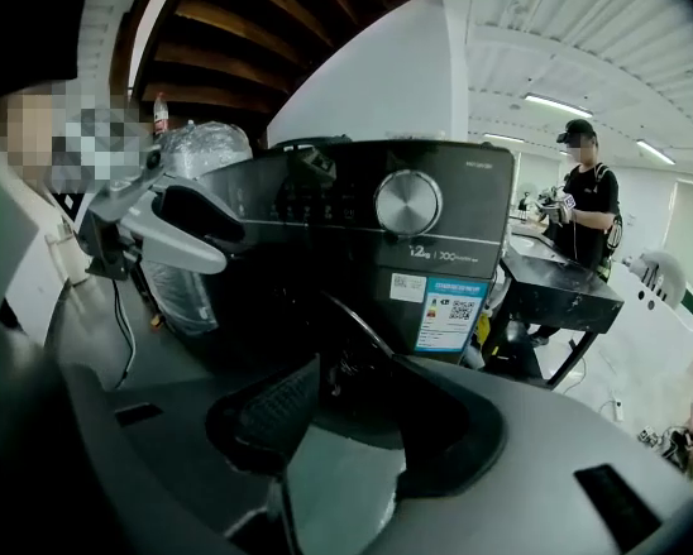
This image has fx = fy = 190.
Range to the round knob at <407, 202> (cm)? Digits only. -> 16.5
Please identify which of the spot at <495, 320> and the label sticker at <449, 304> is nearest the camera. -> label sticker at <449, 304>
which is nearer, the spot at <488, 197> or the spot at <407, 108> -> spot at <488, 197>
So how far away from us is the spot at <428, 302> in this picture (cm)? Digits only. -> 21.6
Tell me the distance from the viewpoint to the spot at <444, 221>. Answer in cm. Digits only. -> 17.2
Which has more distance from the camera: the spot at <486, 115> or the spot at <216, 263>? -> spot at <486, 115>
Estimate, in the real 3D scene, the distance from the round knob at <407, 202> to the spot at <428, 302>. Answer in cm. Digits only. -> 11.9
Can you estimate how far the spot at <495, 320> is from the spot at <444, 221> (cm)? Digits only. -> 71.4
